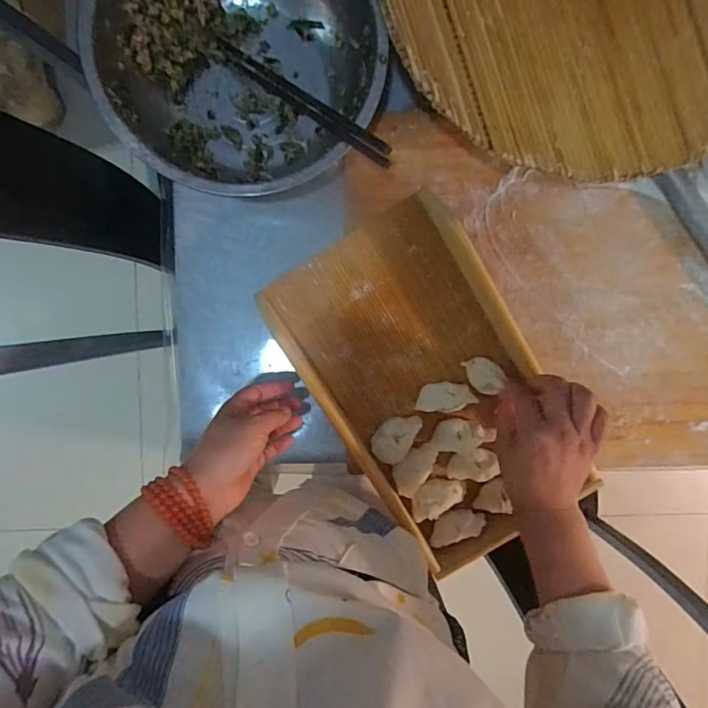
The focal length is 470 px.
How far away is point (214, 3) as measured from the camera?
1.560 feet

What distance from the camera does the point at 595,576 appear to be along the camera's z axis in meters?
0.386

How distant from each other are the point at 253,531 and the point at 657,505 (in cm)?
146.2

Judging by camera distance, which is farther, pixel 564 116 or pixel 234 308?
pixel 234 308

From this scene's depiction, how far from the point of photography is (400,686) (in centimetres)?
24.0

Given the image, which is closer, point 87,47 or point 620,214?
point 87,47

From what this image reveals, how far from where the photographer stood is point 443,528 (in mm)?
514

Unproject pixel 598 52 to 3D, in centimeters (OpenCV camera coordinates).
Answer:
(21.4, -26.3, 41.4)

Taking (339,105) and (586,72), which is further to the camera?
(339,105)

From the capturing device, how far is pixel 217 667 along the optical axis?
0.870 feet

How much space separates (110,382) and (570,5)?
83.32 inches

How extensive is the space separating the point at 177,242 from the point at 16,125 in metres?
0.212

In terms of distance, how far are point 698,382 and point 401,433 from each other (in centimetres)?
34.4

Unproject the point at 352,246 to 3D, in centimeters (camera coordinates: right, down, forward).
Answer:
(-0.2, -10.6, 46.8)

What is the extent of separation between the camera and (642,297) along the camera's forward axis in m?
0.518

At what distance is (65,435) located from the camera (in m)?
1.955

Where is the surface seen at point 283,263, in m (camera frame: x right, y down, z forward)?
(-0.078, -0.100, 0.524)

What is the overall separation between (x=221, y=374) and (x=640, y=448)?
471 mm

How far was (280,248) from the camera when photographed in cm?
52.0

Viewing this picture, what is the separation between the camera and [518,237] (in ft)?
1.655

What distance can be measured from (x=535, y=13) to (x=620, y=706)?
21.48 inches
